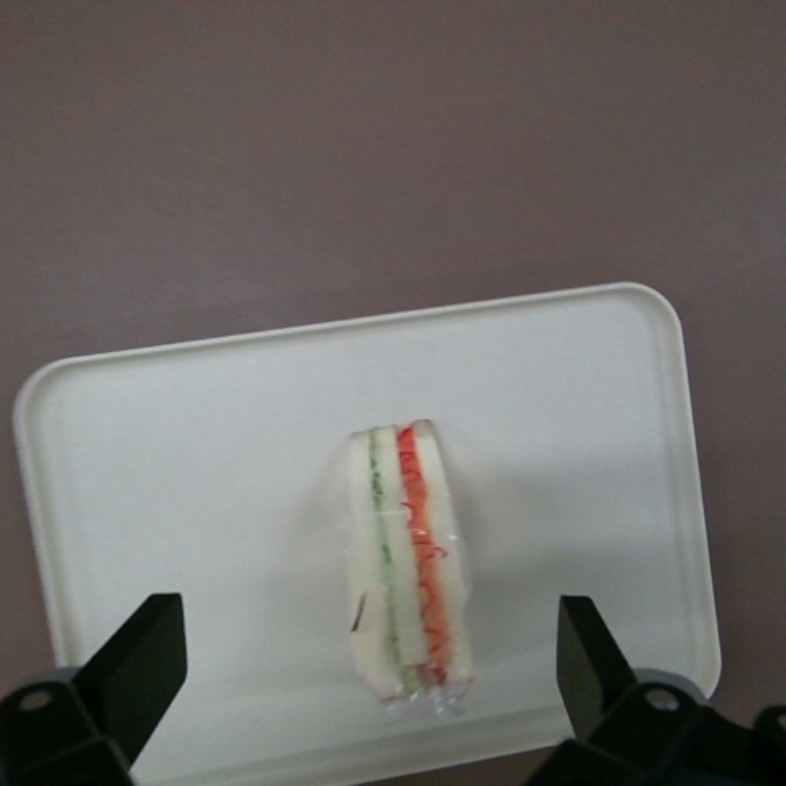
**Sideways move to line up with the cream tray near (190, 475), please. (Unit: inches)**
4.6 to the left

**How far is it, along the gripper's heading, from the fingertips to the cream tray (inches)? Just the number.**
7.6

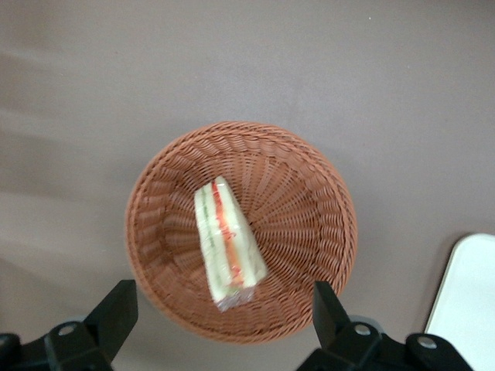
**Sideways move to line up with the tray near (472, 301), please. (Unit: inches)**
13.2 to the right

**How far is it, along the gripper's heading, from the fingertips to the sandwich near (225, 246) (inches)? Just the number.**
6.4

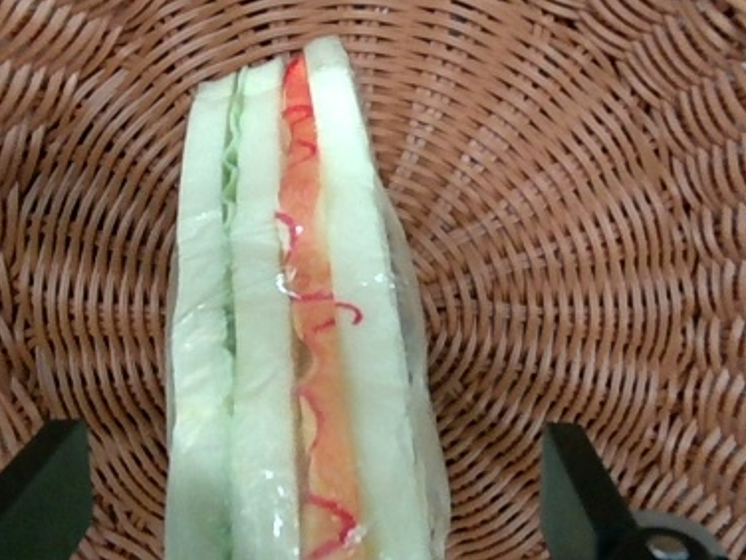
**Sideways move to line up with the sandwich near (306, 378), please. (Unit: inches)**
0.1 to the left

